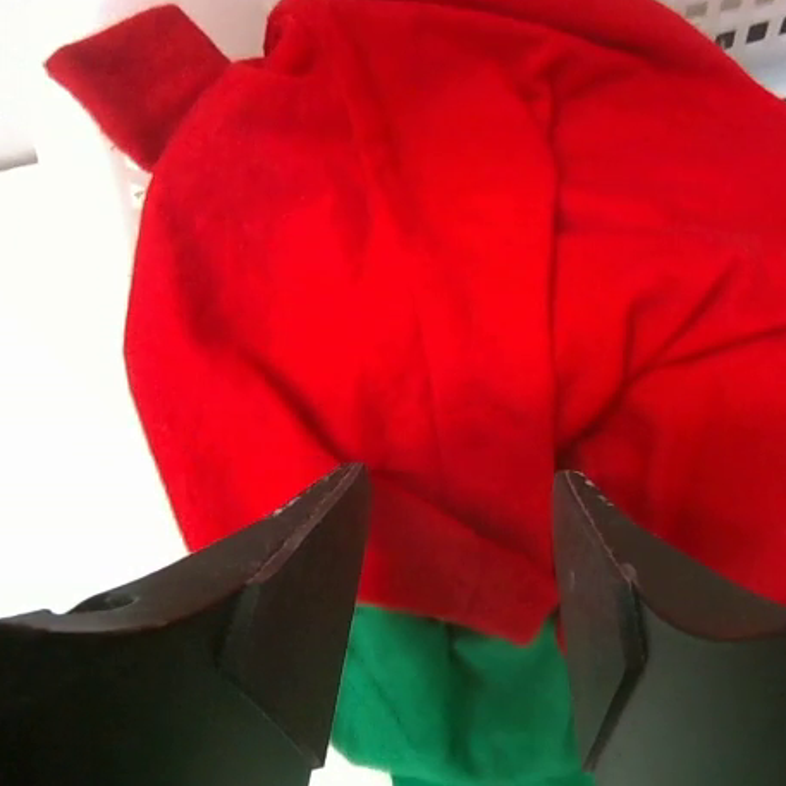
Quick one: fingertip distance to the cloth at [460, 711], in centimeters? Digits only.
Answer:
7.7
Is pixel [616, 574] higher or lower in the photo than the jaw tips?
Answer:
lower
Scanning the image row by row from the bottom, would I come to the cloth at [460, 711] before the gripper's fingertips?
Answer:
yes
